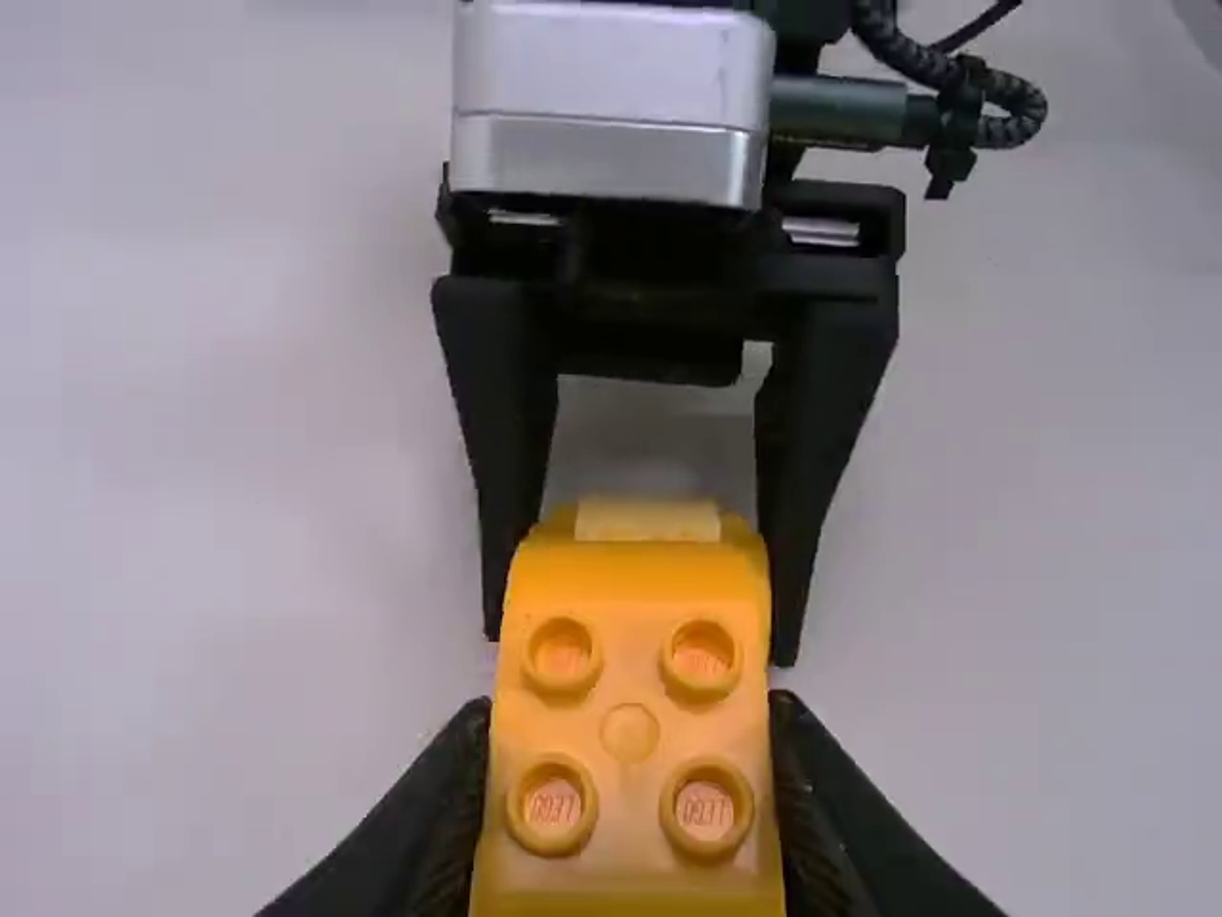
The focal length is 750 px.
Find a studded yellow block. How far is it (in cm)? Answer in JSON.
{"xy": [631, 807], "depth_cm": 7.7}
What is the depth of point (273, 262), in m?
0.270
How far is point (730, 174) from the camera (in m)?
0.094
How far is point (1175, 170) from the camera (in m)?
0.301
